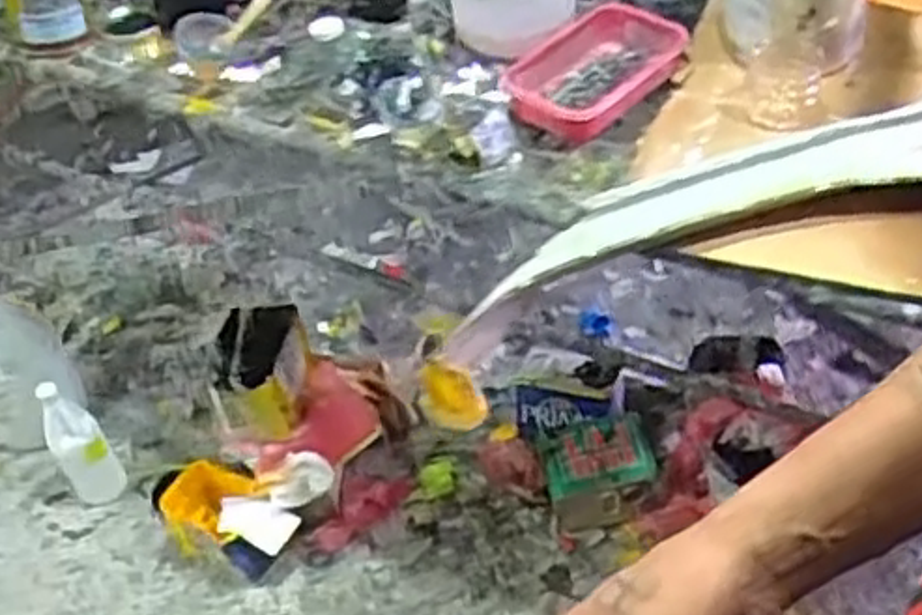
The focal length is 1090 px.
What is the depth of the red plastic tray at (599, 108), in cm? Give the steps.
Edge pixels: (523, 123), (667, 18)
Actual size ≈ 21.5 cm
Size in the image = √((667 - 523)² + (123 - 18)²) = 178 px
Depth = focal length · actual size / size in the image = 1090 · 21.5 / 178 = 131.7 cm
